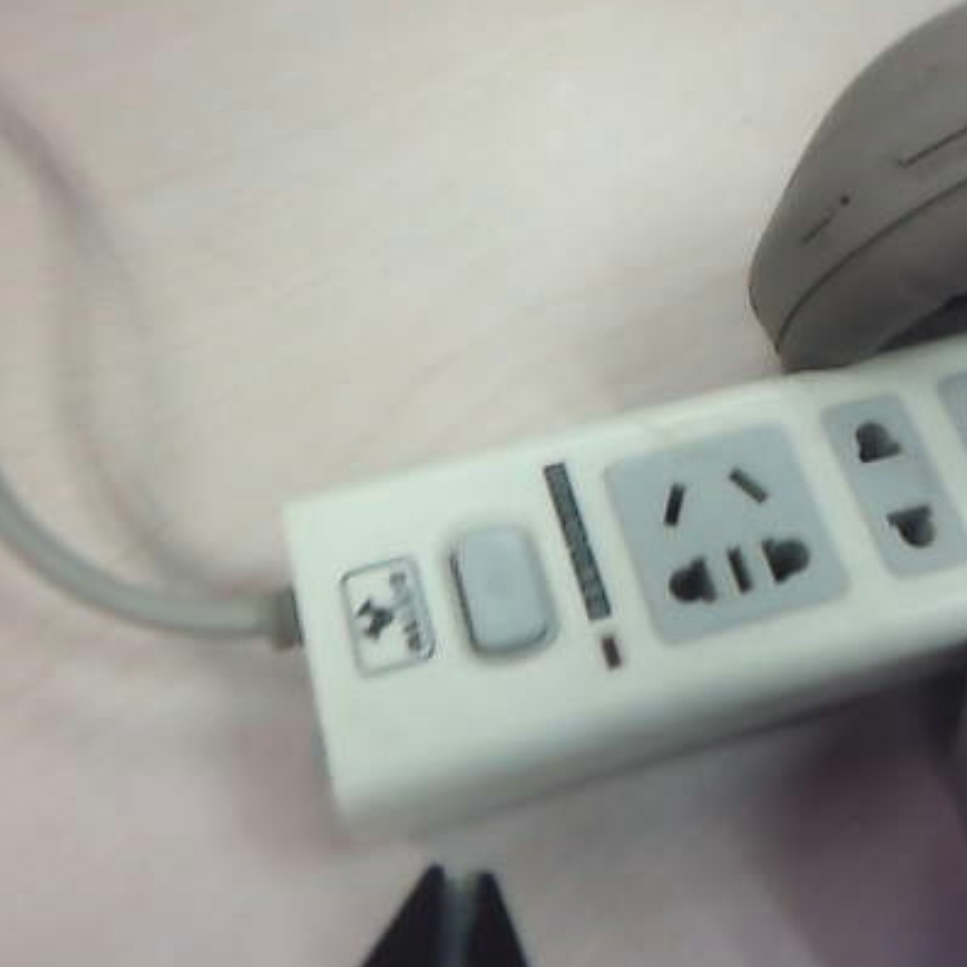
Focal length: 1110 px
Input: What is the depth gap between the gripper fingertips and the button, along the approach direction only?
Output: 3.2 in or so.
